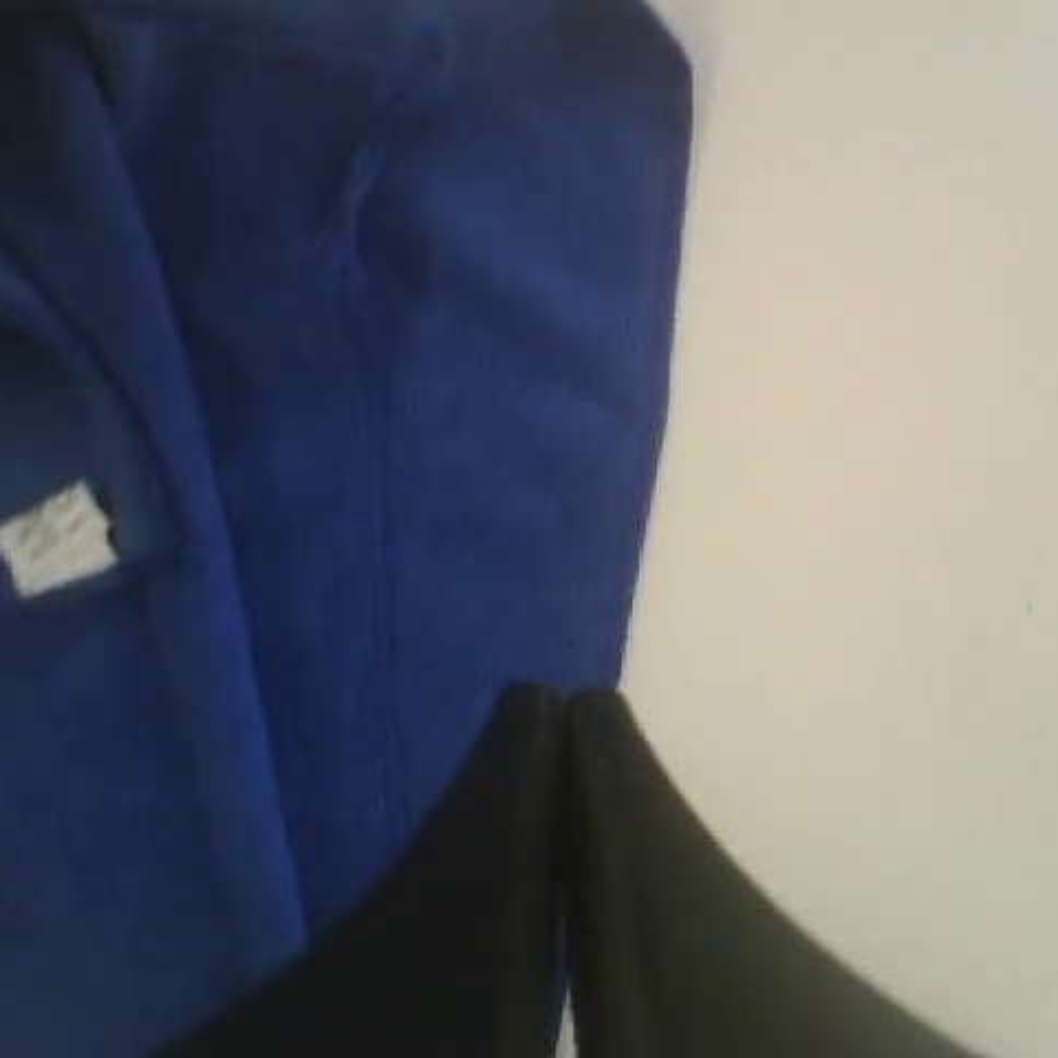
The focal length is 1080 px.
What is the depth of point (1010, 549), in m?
0.24
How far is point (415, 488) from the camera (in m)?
0.25
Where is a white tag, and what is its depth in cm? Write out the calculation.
Location: (56, 545)
Edge pixels: (9, 570), (107, 519)
Size in pixels = √((107 − 9)² + (570 − 519)²) = 110 px
Real size ≈ 2.7 cm
Distance from the camera = focal length × real size ÷ size in pixels = 1080 × 2.7 ÷ 110 = 26.5 cm
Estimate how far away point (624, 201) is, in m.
0.25
